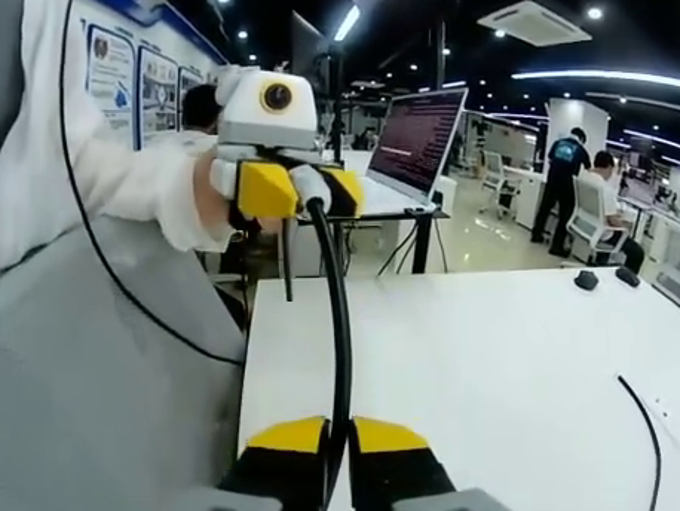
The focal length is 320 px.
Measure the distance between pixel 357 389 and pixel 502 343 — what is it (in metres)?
0.250

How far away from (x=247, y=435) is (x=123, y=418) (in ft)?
0.456

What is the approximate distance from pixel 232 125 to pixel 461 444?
1.207 ft

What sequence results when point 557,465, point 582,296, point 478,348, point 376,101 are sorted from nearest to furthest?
point 557,465
point 478,348
point 582,296
point 376,101

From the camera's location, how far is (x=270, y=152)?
0.222 metres

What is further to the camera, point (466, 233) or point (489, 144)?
point (489, 144)

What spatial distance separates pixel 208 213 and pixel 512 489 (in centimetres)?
40.3

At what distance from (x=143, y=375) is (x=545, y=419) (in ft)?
1.466

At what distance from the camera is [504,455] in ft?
0.821

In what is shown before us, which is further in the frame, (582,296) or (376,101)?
(376,101)

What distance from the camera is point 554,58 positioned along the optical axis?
3.050 metres

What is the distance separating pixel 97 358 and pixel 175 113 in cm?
322.0

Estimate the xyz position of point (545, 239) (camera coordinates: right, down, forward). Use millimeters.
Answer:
(2519, -237, 3254)

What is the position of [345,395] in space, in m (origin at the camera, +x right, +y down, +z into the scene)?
(0.002, 0.057, 0.119)

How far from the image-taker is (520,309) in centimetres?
52.2

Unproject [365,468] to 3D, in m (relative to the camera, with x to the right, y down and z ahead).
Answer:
(0.007, 0.057, 0.070)

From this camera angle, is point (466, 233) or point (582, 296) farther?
point (466, 233)

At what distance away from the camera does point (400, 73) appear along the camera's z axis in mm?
4528

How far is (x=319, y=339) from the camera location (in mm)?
443

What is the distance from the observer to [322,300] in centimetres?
54.0

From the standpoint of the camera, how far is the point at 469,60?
4.075 m

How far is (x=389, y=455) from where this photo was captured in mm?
75

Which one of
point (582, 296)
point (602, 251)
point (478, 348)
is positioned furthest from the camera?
point (602, 251)
